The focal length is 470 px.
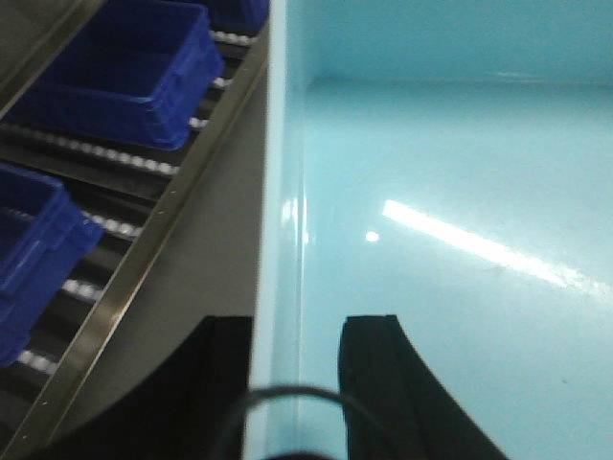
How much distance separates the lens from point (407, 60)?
0.724 ft

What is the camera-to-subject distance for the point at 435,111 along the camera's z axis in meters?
0.22

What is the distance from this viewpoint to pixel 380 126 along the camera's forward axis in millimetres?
218

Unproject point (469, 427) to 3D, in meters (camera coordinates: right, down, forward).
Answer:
(0.027, 0.034, 0.073)

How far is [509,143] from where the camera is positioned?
0.21 metres

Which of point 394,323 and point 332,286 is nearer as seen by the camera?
point 394,323

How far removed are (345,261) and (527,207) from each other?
3.23 inches

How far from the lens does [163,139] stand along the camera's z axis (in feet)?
3.30

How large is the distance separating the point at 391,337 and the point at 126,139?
1.03m

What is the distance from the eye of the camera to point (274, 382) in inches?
3.99

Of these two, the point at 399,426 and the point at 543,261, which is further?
the point at 543,261

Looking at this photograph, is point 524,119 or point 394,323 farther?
point 524,119

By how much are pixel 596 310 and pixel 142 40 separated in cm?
115.3

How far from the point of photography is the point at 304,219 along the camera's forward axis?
0.685 feet

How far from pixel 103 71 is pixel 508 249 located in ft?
3.72

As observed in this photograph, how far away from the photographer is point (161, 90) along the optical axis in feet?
3.08

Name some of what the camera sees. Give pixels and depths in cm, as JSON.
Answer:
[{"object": "light blue bin", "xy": [450, 192], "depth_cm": 20.7}]

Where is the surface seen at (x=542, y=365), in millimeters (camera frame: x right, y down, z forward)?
(96, 61, 185)
